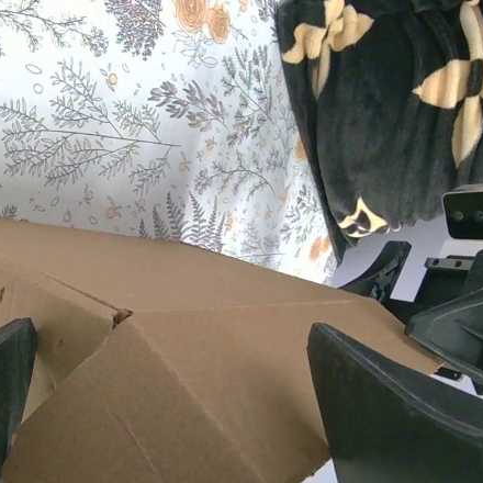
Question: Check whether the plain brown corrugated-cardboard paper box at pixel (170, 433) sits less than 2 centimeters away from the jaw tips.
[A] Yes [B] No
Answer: B

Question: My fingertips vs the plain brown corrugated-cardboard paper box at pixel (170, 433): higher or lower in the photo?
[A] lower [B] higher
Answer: B

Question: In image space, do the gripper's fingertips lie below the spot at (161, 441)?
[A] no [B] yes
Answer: A

